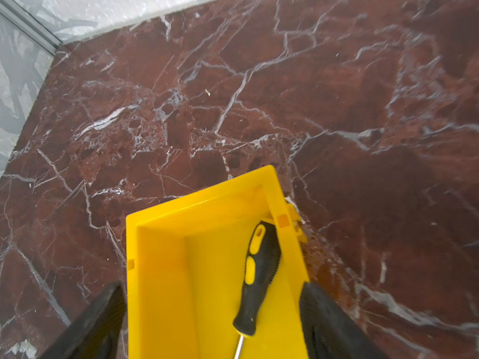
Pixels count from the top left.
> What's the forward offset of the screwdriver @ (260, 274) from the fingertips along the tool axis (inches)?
2.7 inches
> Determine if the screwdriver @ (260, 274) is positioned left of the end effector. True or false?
false
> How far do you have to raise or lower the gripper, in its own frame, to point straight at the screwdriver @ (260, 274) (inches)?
3.0 inches down
